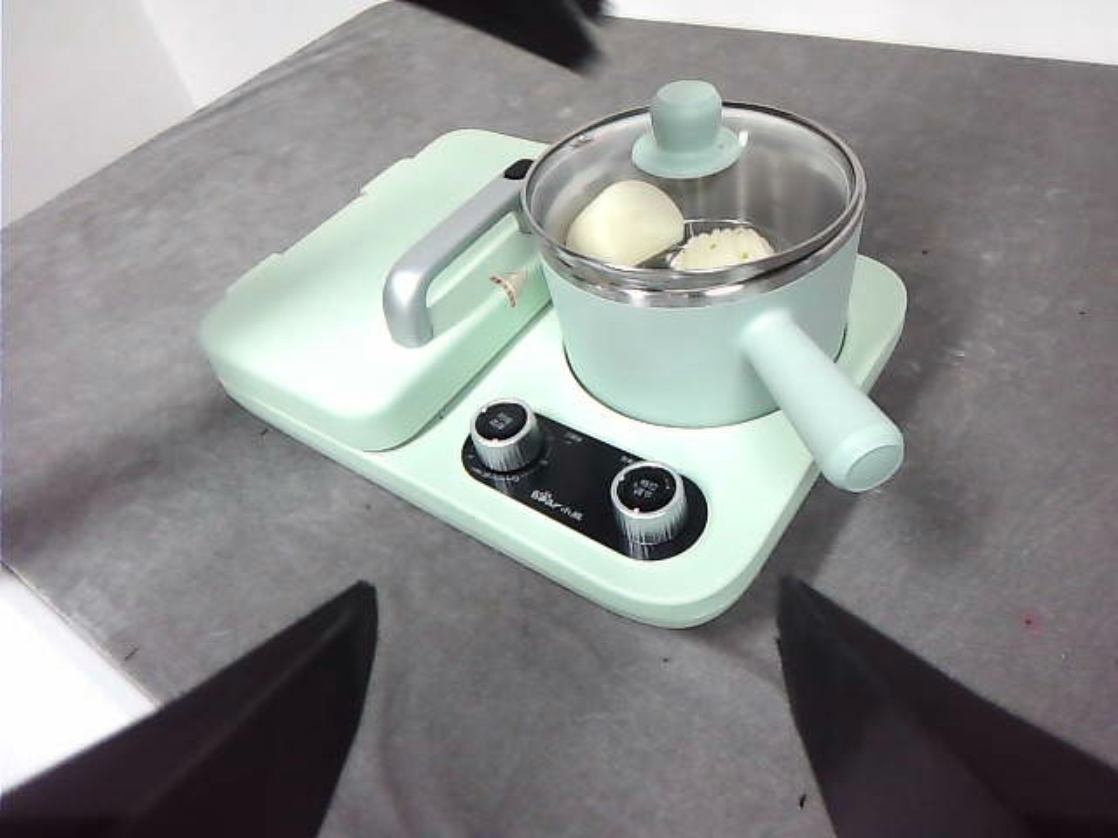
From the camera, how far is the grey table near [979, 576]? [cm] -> Roughly 37.4 centimeters from the viewpoint.
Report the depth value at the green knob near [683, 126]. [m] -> 0.344 meters, roughly.
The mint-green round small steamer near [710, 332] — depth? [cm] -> Looks like 34.5 centimeters.
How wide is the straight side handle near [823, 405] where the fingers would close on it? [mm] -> That'd be about 28 millimeters.
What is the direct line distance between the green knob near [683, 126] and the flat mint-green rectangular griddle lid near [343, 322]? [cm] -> Around 21.4 centimeters, point to point.
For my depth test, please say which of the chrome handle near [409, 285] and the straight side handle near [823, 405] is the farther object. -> I'd go with the chrome handle.
